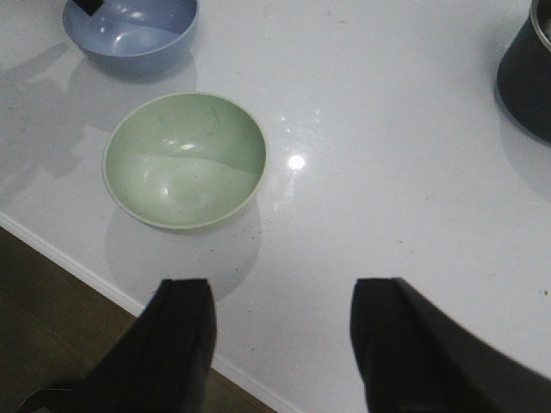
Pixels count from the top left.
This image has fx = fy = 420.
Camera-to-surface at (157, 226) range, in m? It's 0.320 metres away.
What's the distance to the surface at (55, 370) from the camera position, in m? That's 0.996 metres.
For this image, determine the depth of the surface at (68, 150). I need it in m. Maybe 0.413 metres.
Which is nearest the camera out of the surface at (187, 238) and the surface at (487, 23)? Pretty sure it's the surface at (187, 238).
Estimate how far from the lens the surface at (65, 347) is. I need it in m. 1.021 metres from the camera.
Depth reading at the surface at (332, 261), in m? Its depth is about 0.369 metres.
